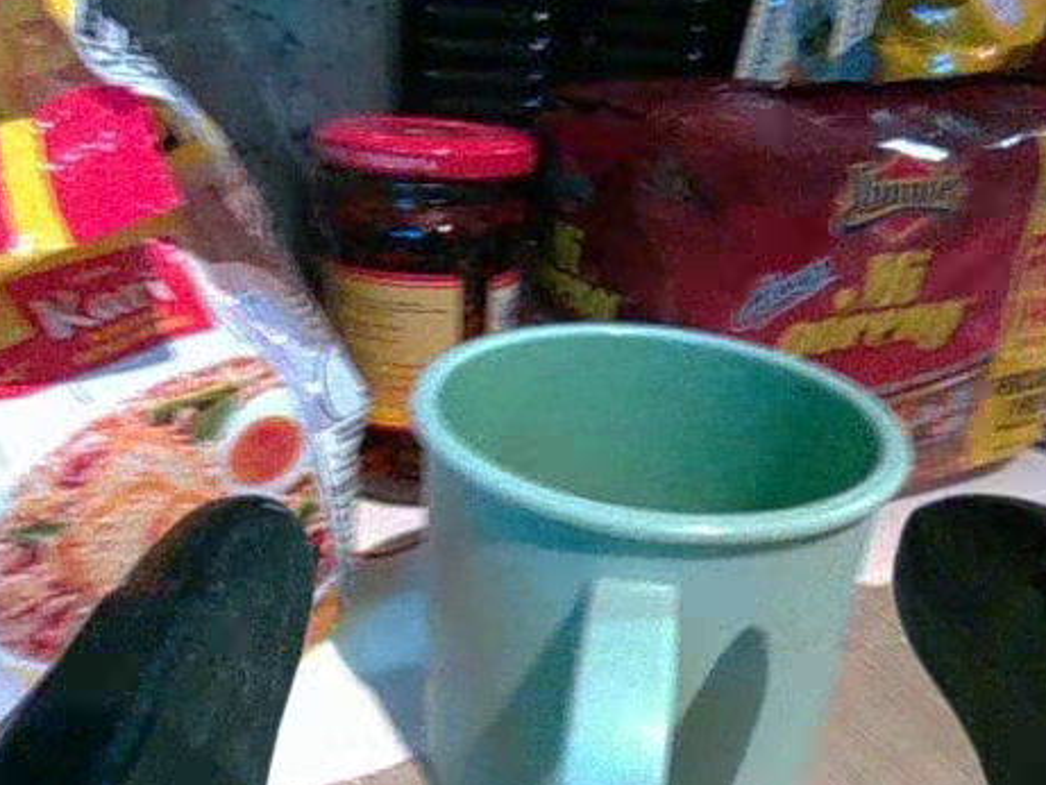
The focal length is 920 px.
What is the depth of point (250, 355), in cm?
19.2
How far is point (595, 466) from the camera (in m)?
0.20
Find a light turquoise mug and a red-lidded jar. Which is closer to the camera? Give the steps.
Light turquoise mug: at (711, 579), depth ≈ 13.1 cm
Red-lidded jar: at (425, 198), depth ≈ 24.3 cm
Depths: 13.1 < 24.3
Closer to the camera: light turquoise mug
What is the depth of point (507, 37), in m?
0.37
